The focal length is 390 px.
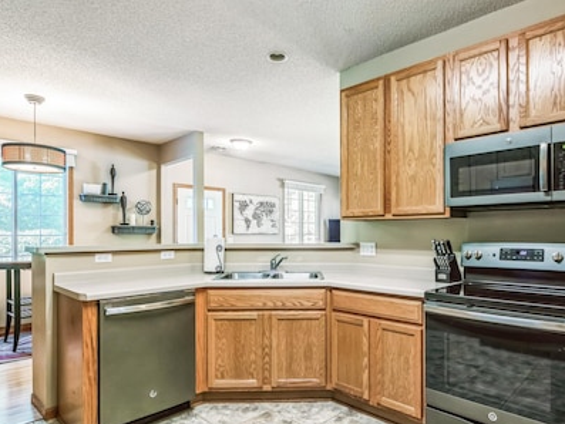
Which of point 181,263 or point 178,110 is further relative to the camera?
point 178,110

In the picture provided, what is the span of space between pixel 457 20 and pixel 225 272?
7.93 feet

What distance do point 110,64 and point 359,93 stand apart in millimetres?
2018

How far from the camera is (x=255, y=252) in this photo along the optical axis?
3.26 m

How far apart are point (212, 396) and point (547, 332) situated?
7.04ft

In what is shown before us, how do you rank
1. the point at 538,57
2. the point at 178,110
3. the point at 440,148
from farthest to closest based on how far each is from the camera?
1. the point at 178,110
2. the point at 440,148
3. the point at 538,57

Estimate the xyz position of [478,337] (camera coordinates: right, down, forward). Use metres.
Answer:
(0.98, 0.63, 1.84)

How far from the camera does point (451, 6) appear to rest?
7.59 ft

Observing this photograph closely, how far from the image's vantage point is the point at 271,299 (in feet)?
8.72

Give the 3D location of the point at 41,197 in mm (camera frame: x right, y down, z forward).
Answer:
(-3021, -179, 5267)

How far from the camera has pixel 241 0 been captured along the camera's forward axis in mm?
2372

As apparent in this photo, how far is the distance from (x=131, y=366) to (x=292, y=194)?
6.24 meters

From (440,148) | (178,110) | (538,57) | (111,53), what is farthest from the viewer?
(178,110)

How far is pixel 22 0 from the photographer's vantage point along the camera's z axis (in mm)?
2446

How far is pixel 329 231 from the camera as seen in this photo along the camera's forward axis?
354 inches

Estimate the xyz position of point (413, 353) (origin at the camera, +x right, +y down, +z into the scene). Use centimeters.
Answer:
(76, 82, 217)

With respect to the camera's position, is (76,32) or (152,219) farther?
(152,219)

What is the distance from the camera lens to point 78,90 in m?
3.92

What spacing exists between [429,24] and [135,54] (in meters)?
2.15

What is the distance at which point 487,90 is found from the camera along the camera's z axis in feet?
7.19

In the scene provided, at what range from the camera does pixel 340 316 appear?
2563 millimetres

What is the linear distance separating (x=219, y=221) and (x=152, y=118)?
260cm
